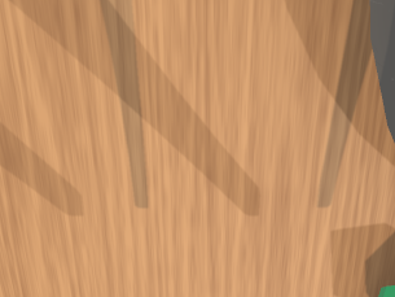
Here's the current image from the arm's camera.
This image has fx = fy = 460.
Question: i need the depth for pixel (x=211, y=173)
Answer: Close to 119 millimeters.

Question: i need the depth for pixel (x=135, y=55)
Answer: Close to 109 millimeters.

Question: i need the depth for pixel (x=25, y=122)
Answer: Close to 114 millimeters.

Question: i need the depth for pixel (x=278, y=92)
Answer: Close to 112 millimeters.

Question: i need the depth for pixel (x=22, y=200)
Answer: Close to 122 millimeters.

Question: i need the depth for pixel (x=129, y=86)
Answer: Close to 111 millimeters.

